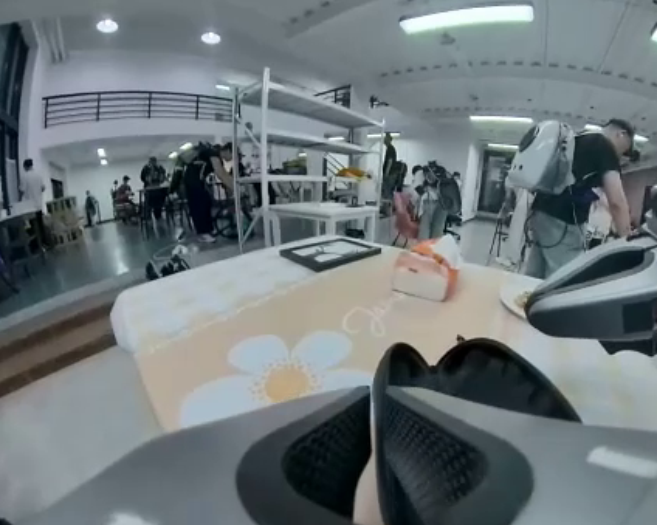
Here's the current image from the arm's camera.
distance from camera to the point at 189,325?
11.6 inches.
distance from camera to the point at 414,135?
185.9 inches.
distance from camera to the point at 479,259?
116.3 inches.
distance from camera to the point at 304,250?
22.9 inches.
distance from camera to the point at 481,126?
158.3 inches.
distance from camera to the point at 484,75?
91.8 inches.
